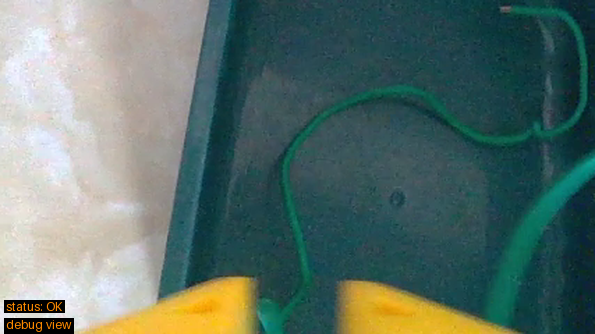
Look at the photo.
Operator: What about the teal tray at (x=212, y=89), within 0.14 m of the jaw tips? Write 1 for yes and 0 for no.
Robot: 1
